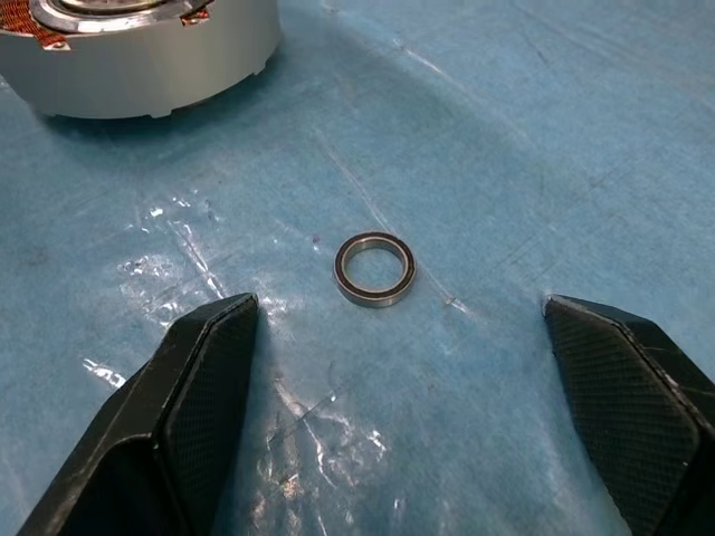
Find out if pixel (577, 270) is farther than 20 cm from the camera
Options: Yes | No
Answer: No
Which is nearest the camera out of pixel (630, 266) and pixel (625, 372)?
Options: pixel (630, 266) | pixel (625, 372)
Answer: pixel (625, 372)
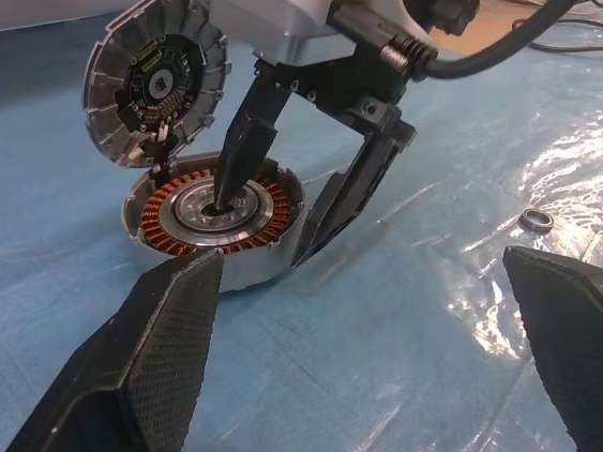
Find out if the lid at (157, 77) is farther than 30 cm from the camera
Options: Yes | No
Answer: No
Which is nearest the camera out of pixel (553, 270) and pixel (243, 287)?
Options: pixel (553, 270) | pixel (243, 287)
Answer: pixel (553, 270)
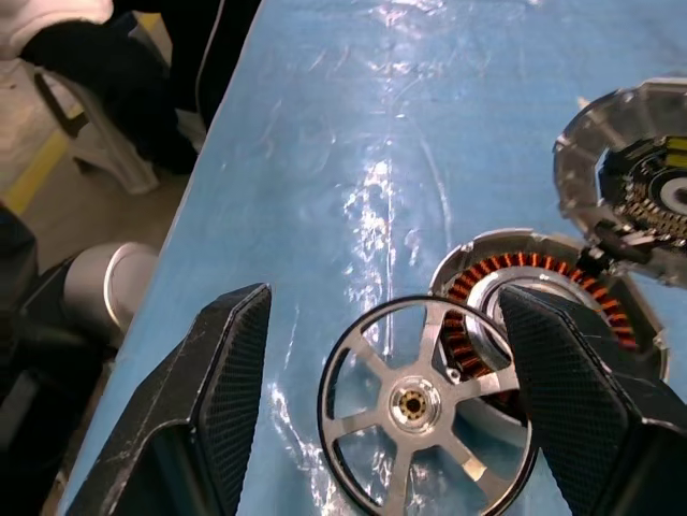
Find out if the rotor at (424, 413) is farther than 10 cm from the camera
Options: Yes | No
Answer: Yes
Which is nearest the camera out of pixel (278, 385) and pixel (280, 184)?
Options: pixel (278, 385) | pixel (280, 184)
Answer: pixel (278, 385)
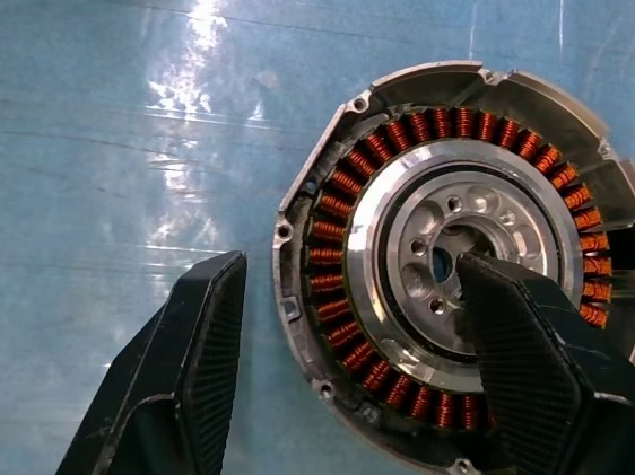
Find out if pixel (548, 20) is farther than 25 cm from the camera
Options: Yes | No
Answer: No
